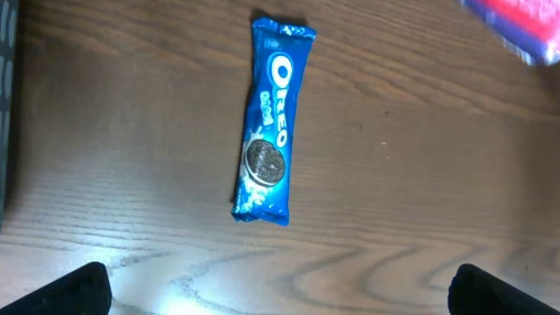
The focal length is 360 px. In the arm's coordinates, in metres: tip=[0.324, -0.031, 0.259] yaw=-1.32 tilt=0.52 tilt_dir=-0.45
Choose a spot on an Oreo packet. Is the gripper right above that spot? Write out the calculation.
Oreo packet: at (282, 41)
Going straight down, the gripper lands at: (180, 174)
Gap right in the picture ≈ 0.094 m
Gap up in the picture ≈ 0.128 m
Picture right, in the arm's axes = (cos(yaw), sin(yaw)) = (cos(-1.32), sin(-1.32)) = (0.248, -0.969)
Picture up, in the arm's axes = (-sin(yaw), cos(yaw)) = (0.969, 0.248)
Move = gap right × picture right + gap up × picture up = 0.094 × (0.248, -0.969) + 0.128 × (0.969, 0.248) = (0.147, -0.059) m
Goal = tip + move = (0.324, -0.031) + (0.147, -0.059) = (0.471, -0.090) m
Distance to move = √(0.147² + (-0.059)²) = 0.158 m
Lined up (within 0.02 m)? 0.158 ≥ 0.02, so no
